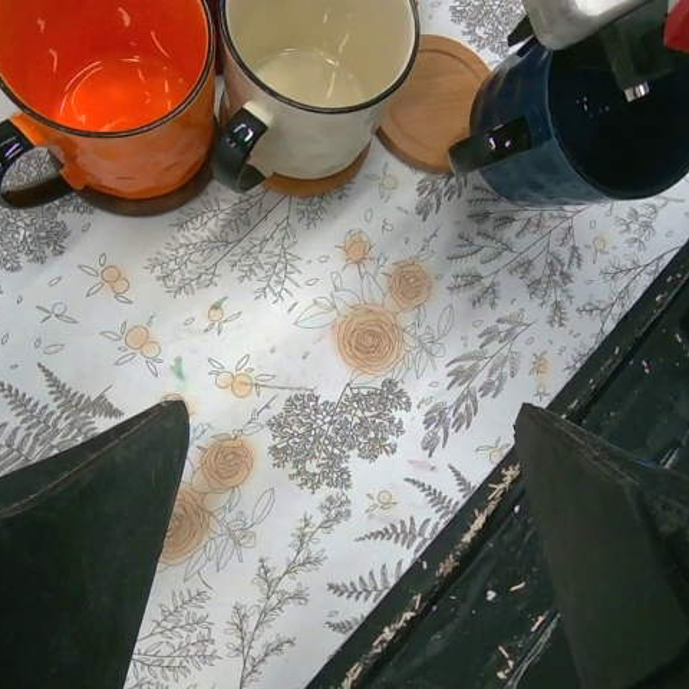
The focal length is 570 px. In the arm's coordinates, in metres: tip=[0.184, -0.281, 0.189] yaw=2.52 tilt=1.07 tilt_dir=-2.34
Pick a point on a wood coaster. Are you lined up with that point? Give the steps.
Wood coaster: at (428, 118)
Spot straight below the gripper: (277, 434)
Gap right in the image ≈ 0.086 m
Gap up in the image ≈ 0.194 m
Image right, in the arm's axes = (cos(yaw), sin(yaw)) = (cos(2.52), sin(2.52)) = (-0.813, 0.582)
Image up, in the arm's axes = (-sin(yaw), cos(yaw)) = (-0.582, -0.813)
Move = gap right × image right + gap up × image up = 0.086 × (-0.813, 0.582) + 0.194 × (-0.582, -0.813) = (-0.183, -0.108) m
Target = tip + move = (0.184, -0.281) + (-0.183, -0.108) = (0.001, -0.389) m
Length of the move = √((-0.183)² + (-0.108)²) = 0.212 m
Lined up (within 0.02 m)? 0.212 ≥ 0.02, so no
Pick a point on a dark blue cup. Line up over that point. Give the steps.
Dark blue cup: at (543, 118)
Spot straight below the gripper: (277, 434)
Gap right in the image ≈ 0.094 m
Gap up in the image ≈ 0.129 m
Image right, in the arm's axes = (cos(yaw), sin(yaw)) = (cos(2.52), sin(2.52)) = (-0.813, 0.582)
Image up, in the arm's axes = (-sin(yaw), cos(yaw)) = (-0.582, -0.813)
Move = gap right × image right + gap up × image up = 0.094 × (-0.813, 0.582) + 0.129 × (-0.582, -0.813) = (-0.151, -0.050) m
Target = tip + move = (0.184, -0.281) + (-0.151, -0.050) = (0.033, -0.331) m
Length of the move = √((-0.151)² + (-0.050)²) = 0.159 m
Lined up to begin with (within 0.02 m)? 0.159 ≥ 0.02, so no
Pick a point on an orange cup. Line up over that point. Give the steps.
Orange cup: at (108, 79)
Spot straight below the gripper: (277, 434)
Gap right in the image ≈ -0.097 m
Gap up in the image ≈ 0.182 m
Image right, in the arm's axes = (cos(yaw), sin(yaw)) = (cos(2.52), sin(2.52)) = (-0.813, 0.582)
Image up, in the arm's axes = (-sin(yaw), cos(yaw)) = (-0.582, -0.813)
Move = gap right × image right + gap up × image up = -0.097 × (-0.813, 0.582) + 0.182 × (-0.582, -0.813) = (-0.027, -0.204) m
Target = tip + move = (0.184, -0.281) + (-0.027, -0.204) = (0.157, -0.485) m
Length of the move = √((-0.027)² + (-0.204)²) = 0.206 m
Lined up to begin with (within 0.02 m)? 0.206 ≥ 0.02, so no
